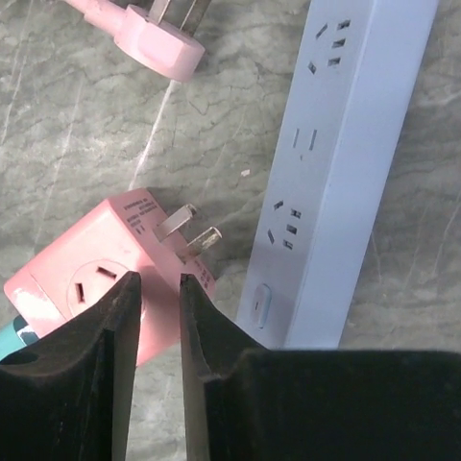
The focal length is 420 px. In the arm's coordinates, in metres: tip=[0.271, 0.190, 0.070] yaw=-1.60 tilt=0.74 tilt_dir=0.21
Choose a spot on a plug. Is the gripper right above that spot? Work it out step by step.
Plug: at (124, 239)
Spot straight below the gripper: (162, 277)
Offset right in the picture ≈ -0.014 m
Offset up in the picture ≈ 0.015 m
Picture right, in the arm's axes = (cos(yaw), sin(yaw)) = (cos(-1.60), sin(-1.60)) = (-0.029, -1.000)
Picture up, in the arm's axes = (-sin(yaw), cos(yaw)) = (1.000, -0.029)
Move = offset right × picture right + offset up × picture up = -0.014 × (-0.029, -1.000) + 0.015 × (1.000, -0.029) = (0.015, 0.014) m
New position = tip + move = (0.271, 0.190) + (0.015, 0.014) = (0.286, 0.204) m
Distance to move = √(0.015² + 0.014²) = 0.021 m
Lined up (within 0.02 m)? 0.021 ≥ 0.02, so no
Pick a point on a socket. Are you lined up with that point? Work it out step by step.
Socket: at (364, 38)
Spot straight below the gripper: (162, 277)
Offset right in the picture ≈ 0.067 m
Offset up in the picture ≈ 0.083 m
Picture right, in the arm's axes = (cos(yaw), sin(yaw)) = (cos(-1.60), sin(-1.60)) = (-0.029, -1.000)
Picture up, in the arm's axes = (-sin(yaw), cos(yaw)) = (1.000, -0.029)
Move = offset right × picture right + offset up × picture up = 0.067 × (-0.029, -1.000) + 0.083 × (1.000, -0.029) = (0.081, -0.069) m
New position = tip + move = (0.271, 0.190) + (0.081, -0.069) = (0.352, 0.121) m
Distance to move = √(0.081² + (-0.069)²) = 0.106 m
Lined up (within 0.02 m)? 0.106 ≥ 0.02, so no
